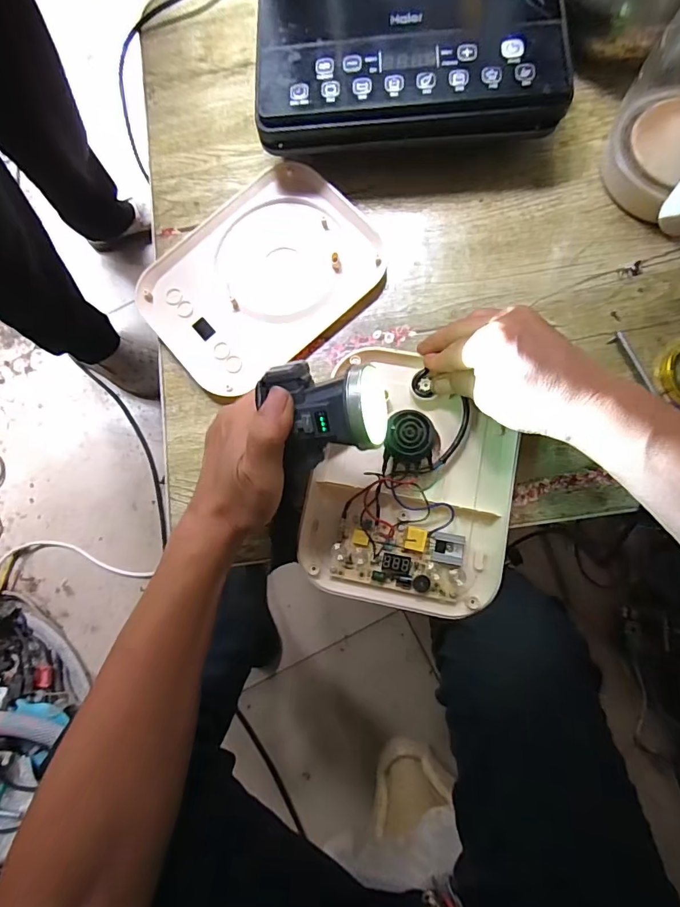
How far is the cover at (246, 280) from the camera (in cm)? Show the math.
Edge pixels: (174, 358), (355, 207)
Physical size ~ 23.1 cm
Size in pixels = sqrt((355 - 174)**2 + (358 - 207)**2) = 236 px
Focal length ~ 460 px
Distance = focal length * physical size / size in pixels = 460 * 23.1 / 236 = 45.0 cm
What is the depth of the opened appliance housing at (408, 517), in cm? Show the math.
Edge pixels: (416, 353), (363, 601)
Physical size ~ 21.5 cm
Size in pixels = sqrt((416 - 363)**2 + (601 - 353)**2) = 254 px
Distance = focal length * physical size / size in pixels = 460 * 21.5 / 254 = 38.9 cm
